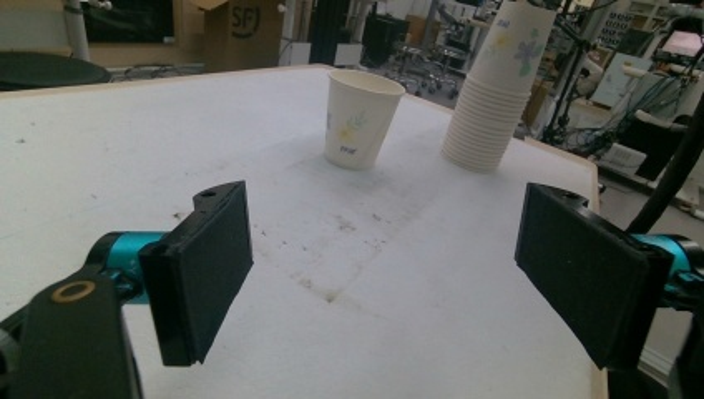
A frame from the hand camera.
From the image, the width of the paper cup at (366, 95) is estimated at 6cm.
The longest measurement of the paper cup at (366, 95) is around 10cm.
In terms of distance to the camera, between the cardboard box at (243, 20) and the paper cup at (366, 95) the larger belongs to the cardboard box.
